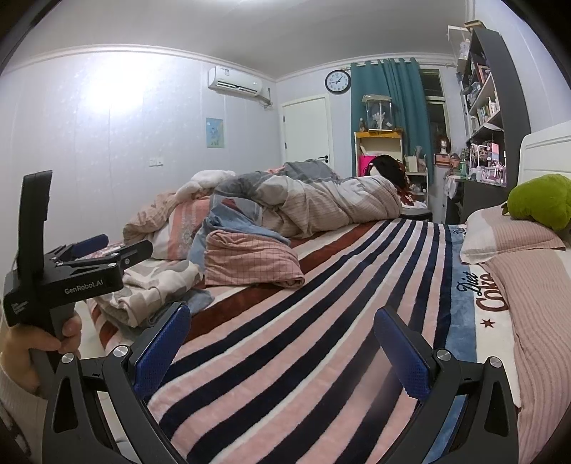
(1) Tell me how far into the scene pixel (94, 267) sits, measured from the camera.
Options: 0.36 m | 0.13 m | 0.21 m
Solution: 0.13 m
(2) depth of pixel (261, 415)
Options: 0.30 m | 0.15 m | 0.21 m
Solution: 0.21 m
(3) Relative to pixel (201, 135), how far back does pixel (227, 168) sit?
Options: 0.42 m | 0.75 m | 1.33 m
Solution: 0.42 m
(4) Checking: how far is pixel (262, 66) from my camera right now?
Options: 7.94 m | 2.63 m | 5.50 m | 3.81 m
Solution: 2.63 m
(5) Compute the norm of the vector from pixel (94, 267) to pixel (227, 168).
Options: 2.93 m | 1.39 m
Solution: 2.93 m
